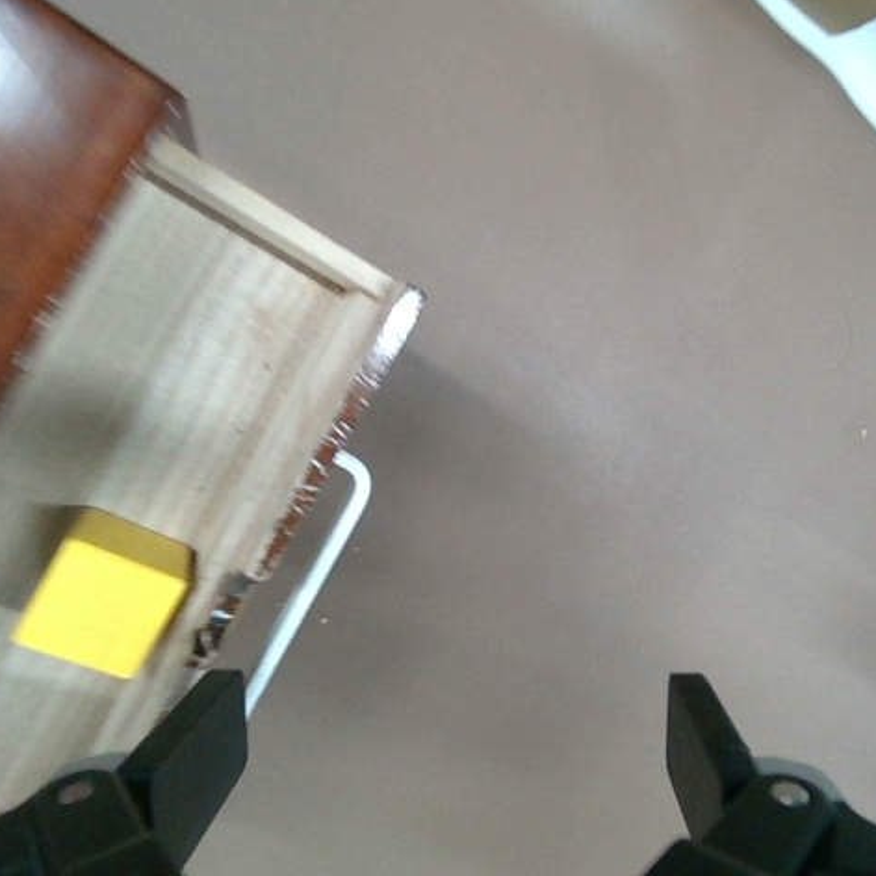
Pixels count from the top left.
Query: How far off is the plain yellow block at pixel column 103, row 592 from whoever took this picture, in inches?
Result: 11.6
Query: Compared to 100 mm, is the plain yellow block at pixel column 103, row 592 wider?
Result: No
